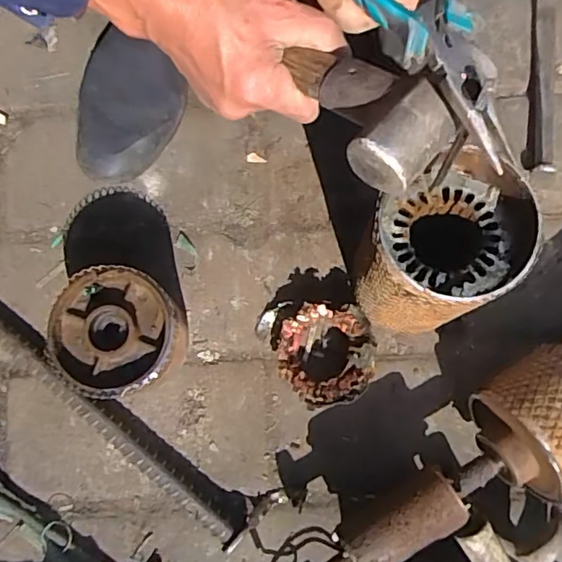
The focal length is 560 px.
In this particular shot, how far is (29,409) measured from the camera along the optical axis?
1.646ft

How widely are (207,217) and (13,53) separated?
264 millimetres

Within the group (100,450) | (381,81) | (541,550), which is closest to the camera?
(381,81)

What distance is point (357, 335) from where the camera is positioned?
0.478 meters

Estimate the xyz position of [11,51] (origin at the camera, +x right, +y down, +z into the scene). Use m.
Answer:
(-0.274, -0.232, 0.565)

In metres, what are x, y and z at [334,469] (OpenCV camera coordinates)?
(0.047, 0.167, 0.491)

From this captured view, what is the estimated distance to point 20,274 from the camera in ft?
1.721

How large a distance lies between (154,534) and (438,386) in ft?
0.938

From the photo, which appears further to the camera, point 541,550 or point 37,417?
point 37,417

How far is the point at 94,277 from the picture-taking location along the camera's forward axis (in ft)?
1.442

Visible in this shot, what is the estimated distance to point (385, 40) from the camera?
20.79 inches

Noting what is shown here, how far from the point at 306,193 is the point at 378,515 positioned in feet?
0.987

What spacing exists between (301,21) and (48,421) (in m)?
0.396

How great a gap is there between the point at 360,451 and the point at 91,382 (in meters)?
0.240

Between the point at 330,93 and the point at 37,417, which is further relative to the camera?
the point at 37,417

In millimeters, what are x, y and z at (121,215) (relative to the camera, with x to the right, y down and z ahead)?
(-154, -63, 536)

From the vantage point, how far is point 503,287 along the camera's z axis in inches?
13.49

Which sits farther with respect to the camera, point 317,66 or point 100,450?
point 100,450

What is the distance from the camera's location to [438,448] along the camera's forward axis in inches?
19.50

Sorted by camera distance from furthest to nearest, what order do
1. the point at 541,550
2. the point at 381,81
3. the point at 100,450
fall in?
the point at 100,450 > the point at 541,550 > the point at 381,81

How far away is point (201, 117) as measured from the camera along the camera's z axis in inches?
21.80

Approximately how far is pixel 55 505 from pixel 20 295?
0.193 meters

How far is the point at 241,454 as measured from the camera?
1.614 ft
